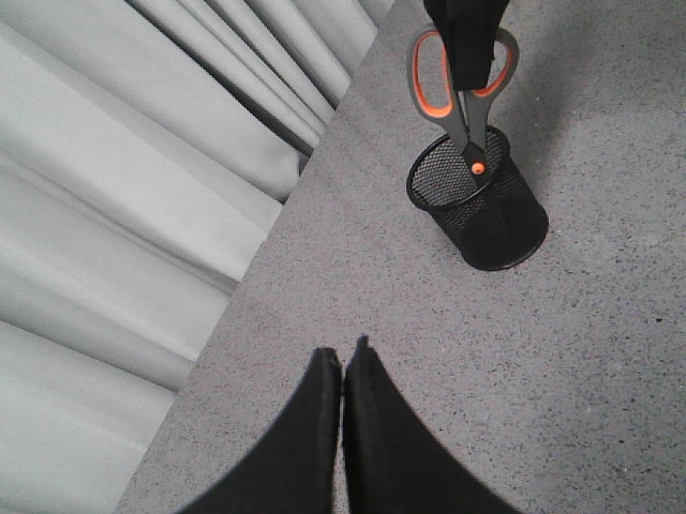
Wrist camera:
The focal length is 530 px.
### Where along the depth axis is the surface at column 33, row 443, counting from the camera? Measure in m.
~0.52 m.

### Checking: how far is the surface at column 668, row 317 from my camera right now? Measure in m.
~0.36 m.

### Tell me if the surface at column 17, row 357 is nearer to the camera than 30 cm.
Nope.

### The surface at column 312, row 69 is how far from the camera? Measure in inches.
~33 in.

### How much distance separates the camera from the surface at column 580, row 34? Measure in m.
~0.58 m.

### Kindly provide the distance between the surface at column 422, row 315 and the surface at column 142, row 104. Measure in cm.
~42 cm.

